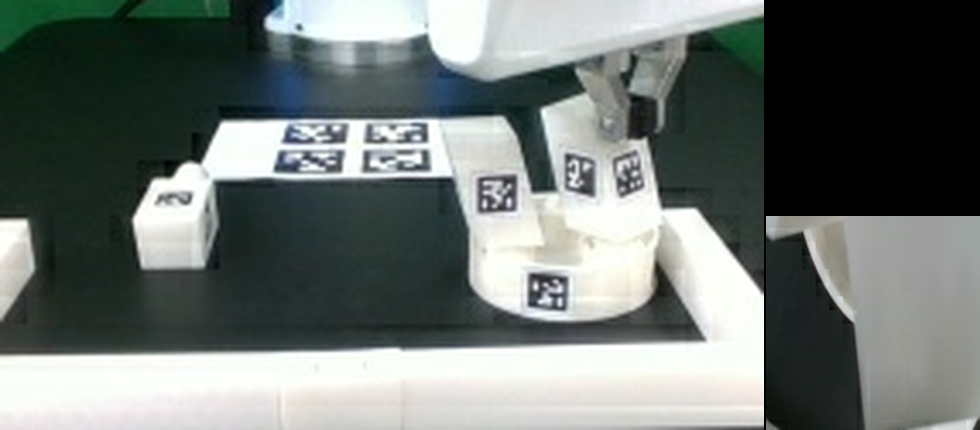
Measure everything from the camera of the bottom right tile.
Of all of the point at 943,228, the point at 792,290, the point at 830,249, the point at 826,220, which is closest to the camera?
the point at 943,228

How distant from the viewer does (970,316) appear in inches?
2.51

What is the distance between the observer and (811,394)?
18.8cm

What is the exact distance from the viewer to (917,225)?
0.061 meters

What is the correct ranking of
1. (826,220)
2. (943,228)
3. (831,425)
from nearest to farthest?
1. (943,228)
2. (826,220)
3. (831,425)

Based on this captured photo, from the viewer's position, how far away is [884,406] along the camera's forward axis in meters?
0.069

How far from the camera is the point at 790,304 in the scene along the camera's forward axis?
0.174m

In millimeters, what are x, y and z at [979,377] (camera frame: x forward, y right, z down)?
(67, 27, 8)

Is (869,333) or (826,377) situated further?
(826,377)

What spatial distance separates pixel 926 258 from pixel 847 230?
0.018m

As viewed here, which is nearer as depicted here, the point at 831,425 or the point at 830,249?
the point at 830,249

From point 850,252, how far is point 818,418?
14.1 cm

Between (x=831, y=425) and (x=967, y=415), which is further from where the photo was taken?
(x=831, y=425)

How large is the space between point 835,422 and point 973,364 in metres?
0.140

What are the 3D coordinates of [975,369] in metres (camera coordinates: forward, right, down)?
(0.066, 0.026, 0.006)

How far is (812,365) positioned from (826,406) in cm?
2.0

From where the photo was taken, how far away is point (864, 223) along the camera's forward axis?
6.1 centimetres

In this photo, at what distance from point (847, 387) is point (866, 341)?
0.404 feet

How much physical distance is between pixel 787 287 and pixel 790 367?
0.032 m

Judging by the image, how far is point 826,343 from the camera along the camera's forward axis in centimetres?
17.9

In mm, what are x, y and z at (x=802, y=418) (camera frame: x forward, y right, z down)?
(192, -49, 38)

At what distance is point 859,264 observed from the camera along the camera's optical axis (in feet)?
0.206

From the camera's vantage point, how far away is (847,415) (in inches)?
7.51
